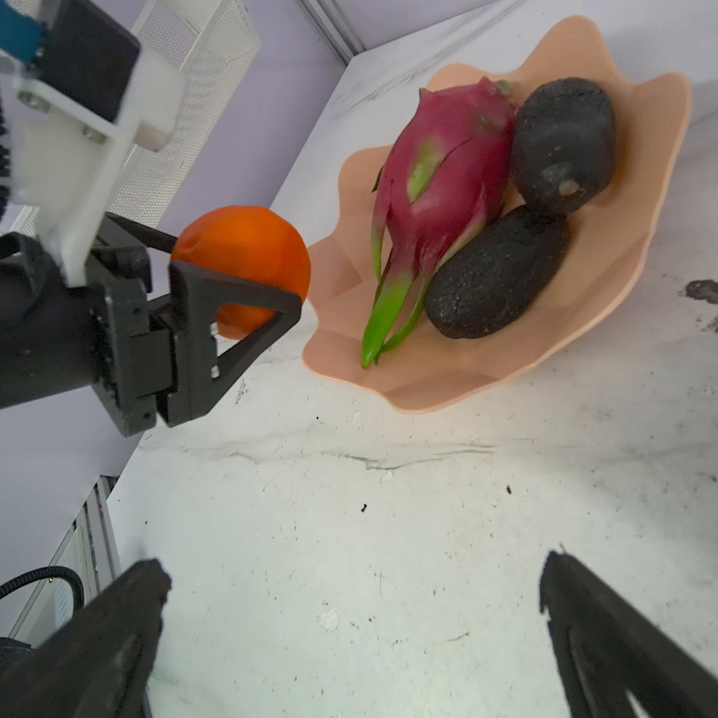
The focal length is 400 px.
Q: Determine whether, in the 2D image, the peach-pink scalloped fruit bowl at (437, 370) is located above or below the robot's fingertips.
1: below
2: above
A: 2: above
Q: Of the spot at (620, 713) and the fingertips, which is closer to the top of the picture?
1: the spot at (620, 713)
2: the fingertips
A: 2: the fingertips
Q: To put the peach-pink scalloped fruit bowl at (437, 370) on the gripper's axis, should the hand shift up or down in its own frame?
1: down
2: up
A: 1: down
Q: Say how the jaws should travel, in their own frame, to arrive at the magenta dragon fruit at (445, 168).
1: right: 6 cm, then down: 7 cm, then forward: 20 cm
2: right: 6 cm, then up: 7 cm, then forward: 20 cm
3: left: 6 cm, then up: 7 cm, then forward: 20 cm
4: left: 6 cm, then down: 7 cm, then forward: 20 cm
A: 2: right: 6 cm, then up: 7 cm, then forward: 20 cm
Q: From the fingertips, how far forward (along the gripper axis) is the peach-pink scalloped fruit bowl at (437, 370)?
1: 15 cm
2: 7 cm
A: 1: 15 cm
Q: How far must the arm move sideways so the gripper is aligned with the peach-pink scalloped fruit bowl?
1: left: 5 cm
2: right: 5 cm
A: 2: right: 5 cm
